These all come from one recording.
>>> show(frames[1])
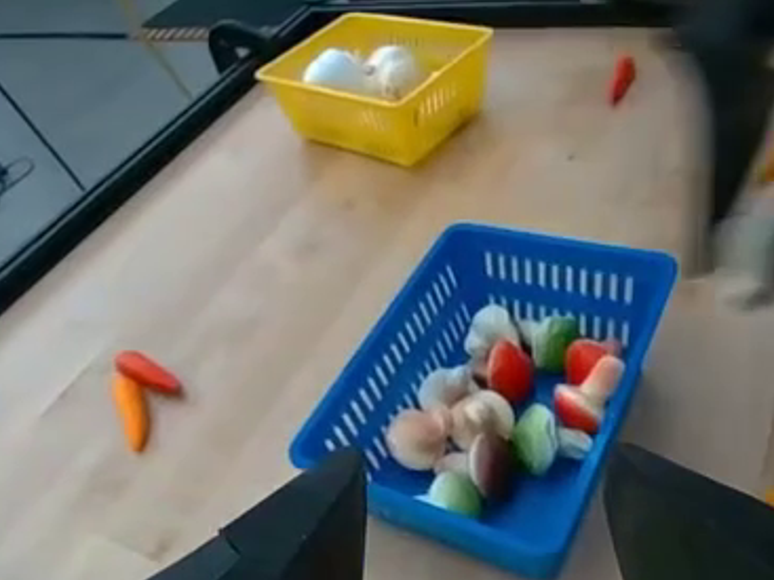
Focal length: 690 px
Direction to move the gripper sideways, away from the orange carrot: right.
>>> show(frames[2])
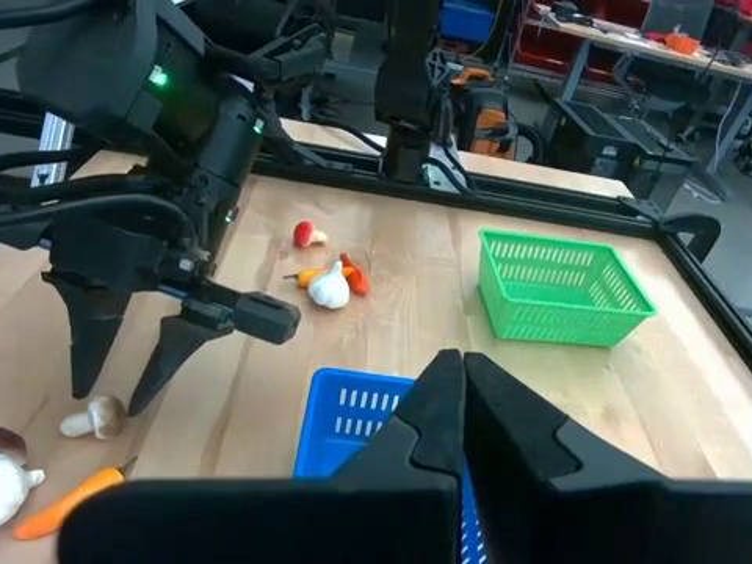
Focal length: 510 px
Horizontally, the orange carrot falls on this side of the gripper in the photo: left
